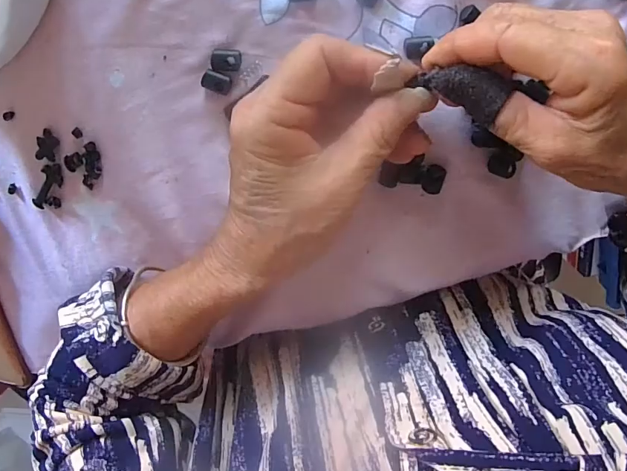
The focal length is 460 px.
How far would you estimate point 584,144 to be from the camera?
0.15 meters

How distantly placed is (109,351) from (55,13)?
0.18 meters

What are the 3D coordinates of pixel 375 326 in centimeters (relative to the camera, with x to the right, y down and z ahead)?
(3.8, 5.7, 28.0)

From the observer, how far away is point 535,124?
0.16 metres

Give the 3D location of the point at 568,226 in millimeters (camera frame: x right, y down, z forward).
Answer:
(162, -1, 261)

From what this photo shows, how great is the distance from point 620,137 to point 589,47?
0.127ft

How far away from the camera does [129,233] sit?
0.837 ft

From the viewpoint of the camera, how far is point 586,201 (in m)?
0.25

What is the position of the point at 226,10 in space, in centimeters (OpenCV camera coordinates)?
(-4.5, -10.9, 20.4)

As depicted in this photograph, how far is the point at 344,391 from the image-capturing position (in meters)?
0.25

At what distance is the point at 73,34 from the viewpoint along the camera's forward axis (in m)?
0.20

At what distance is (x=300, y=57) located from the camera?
0.17 metres

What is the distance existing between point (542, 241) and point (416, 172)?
0.10m

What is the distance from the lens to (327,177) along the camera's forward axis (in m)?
0.18

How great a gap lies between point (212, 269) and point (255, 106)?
0.08m

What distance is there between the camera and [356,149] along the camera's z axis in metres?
0.18
